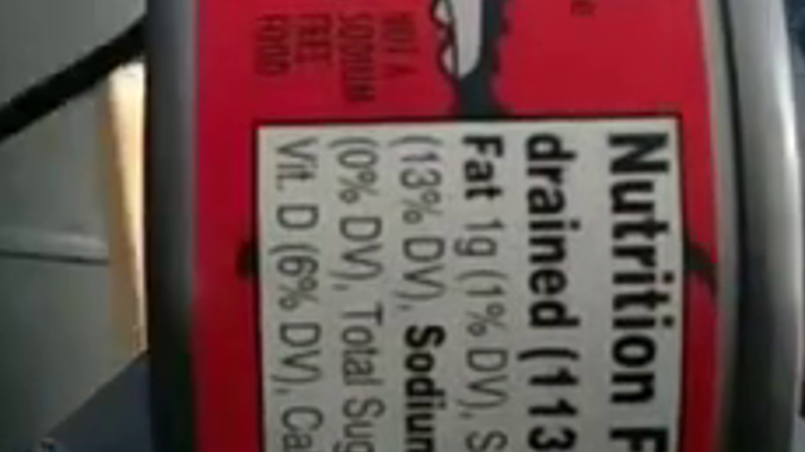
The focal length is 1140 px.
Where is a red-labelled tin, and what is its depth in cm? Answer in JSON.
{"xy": [477, 208], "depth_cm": 6.5}
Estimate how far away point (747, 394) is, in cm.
6.4
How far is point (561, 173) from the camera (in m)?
0.065
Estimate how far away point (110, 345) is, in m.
0.489
